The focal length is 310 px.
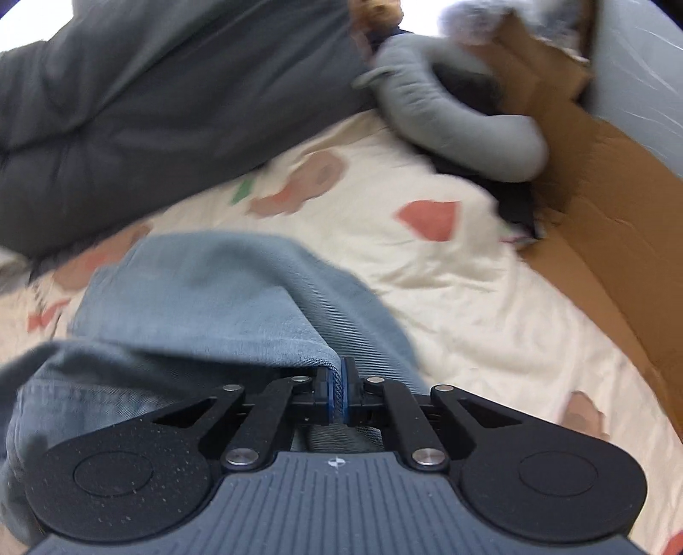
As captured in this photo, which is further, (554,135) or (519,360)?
(554,135)

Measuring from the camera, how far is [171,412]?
7.3 cm

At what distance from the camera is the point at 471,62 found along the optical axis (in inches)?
15.18

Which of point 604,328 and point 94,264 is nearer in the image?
point 604,328

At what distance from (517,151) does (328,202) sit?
25.2 centimetres

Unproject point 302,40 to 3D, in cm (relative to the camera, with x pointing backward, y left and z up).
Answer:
(-34.2, 4.8, 35.0)

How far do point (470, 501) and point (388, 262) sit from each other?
295mm

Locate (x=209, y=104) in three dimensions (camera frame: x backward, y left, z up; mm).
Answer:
(-365, 177, 262)

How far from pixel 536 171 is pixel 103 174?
0.62 m

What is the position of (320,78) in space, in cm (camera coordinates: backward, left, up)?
(-37.4, 2.3, 29.7)

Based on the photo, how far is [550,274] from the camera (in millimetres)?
359

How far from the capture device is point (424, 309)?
0.31 m

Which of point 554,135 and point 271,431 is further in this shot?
point 554,135

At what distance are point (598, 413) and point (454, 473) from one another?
0.30m

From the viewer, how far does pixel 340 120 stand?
41.7 cm

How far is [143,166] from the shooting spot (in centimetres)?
38.8

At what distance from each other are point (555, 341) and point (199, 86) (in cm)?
53.9

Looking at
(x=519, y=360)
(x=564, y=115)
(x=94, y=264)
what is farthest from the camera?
(x=94, y=264)

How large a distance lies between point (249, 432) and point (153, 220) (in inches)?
18.77

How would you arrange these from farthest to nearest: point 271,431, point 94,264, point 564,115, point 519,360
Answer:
point 94,264 → point 564,115 → point 519,360 → point 271,431

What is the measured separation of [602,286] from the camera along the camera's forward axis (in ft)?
1.13

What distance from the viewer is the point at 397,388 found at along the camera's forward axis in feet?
0.30

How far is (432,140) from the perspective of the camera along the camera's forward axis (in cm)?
35.9
